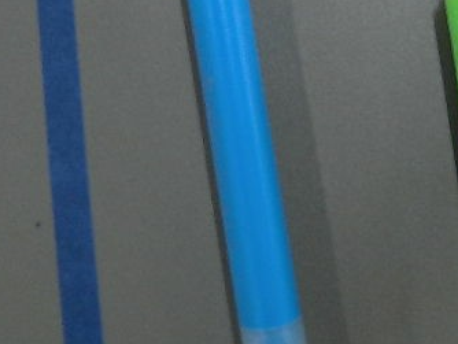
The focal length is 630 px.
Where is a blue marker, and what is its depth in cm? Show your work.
Position in the image: (259, 261)
Edges: (217, 181), (276, 171)
Size in pixels = sqrt((276 - 217)^2 + (181 - 171)^2) = 60 px
Real size ≈ 1.5 cm
Distance = focal length * real size / size in pixels = 630 * 1.5 / 60 = 15.8 cm
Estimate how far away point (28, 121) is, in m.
0.170
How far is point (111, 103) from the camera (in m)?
0.170
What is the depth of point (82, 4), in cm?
17.4
